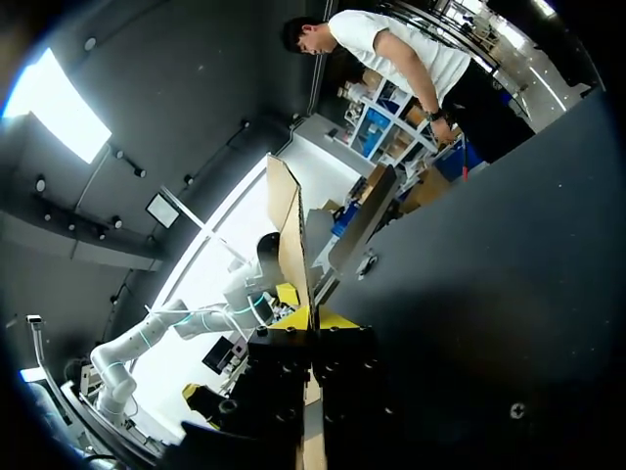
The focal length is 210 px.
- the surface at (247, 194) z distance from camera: 358.4 centimetres.
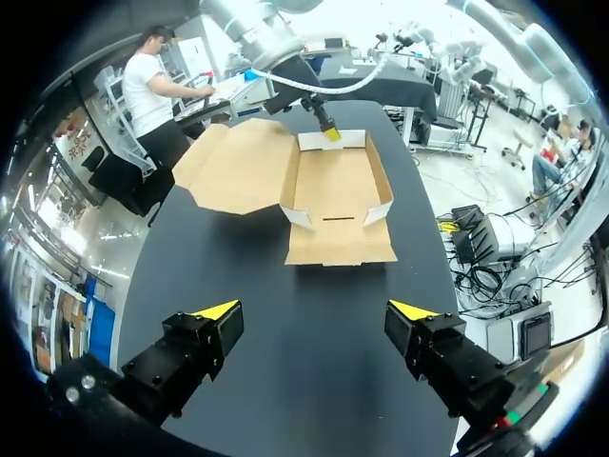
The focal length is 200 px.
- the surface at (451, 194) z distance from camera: 123.8 centimetres.
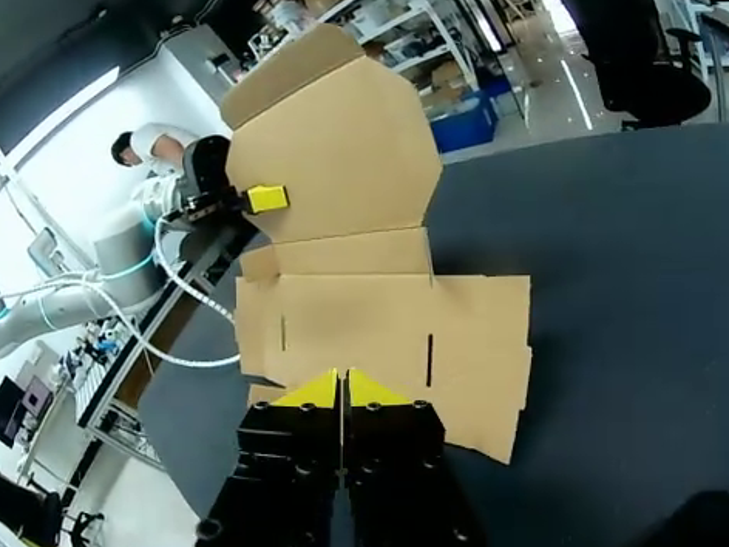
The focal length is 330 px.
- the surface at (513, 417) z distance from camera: 20.2 centimetres.
